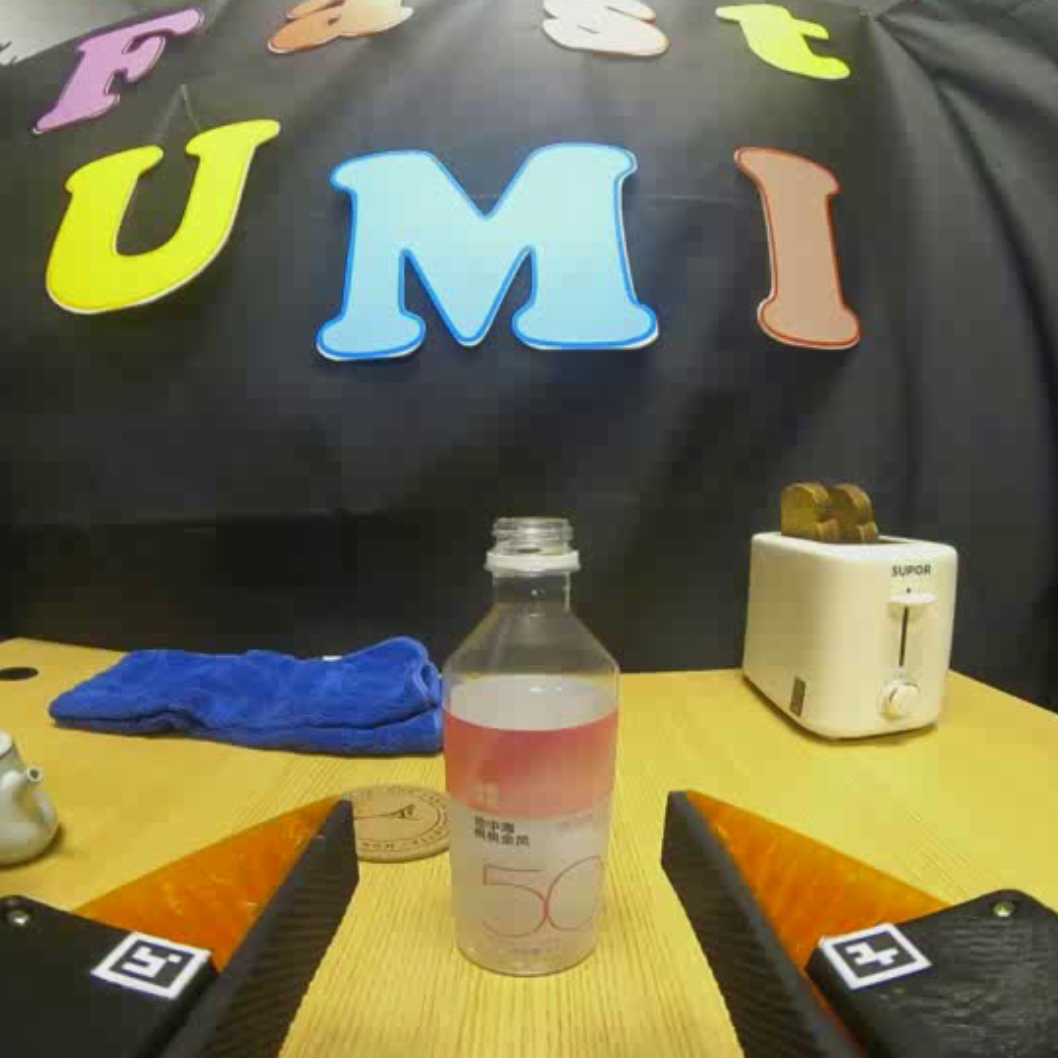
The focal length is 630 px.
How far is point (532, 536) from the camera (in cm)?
18.4
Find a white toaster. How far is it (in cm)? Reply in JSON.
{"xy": [852, 599], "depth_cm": 36.2}
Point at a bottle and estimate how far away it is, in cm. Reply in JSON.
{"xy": [529, 697], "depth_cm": 16.6}
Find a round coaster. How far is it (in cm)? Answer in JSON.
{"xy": [397, 811], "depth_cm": 31.9}
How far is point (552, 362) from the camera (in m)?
0.591
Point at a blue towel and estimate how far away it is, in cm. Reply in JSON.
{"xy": [267, 697], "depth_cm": 45.0}
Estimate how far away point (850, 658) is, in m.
0.364
